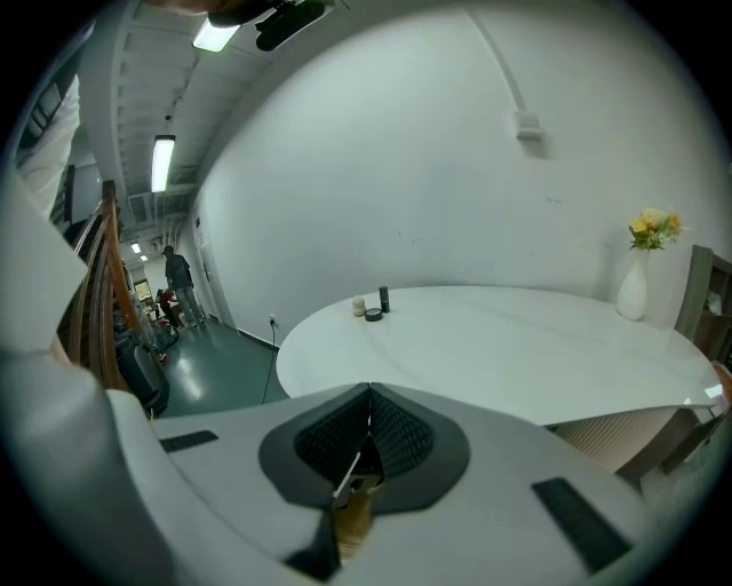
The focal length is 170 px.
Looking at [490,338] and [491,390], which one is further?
[490,338]

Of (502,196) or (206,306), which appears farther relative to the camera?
(206,306)

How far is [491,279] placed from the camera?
0.559 m

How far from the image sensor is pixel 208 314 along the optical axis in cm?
325.5

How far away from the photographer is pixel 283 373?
0.285m

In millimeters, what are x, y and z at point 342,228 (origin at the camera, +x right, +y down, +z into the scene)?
(-121, -332, 795)

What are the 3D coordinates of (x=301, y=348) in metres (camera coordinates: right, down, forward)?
(-0.146, 0.113, 0.360)

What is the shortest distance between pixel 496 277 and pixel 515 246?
0.129m

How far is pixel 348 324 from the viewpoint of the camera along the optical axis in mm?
446

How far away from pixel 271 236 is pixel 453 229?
3.712 feet

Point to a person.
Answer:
(178, 274)

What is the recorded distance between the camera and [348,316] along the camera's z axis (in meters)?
0.492

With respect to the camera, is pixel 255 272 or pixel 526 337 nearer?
pixel 526 337

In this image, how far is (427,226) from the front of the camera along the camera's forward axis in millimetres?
612

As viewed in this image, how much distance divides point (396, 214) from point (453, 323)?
0.491 meters

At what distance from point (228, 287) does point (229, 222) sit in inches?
35.73

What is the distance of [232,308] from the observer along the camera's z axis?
2.030 metres

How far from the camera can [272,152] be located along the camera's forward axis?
84.8 cm
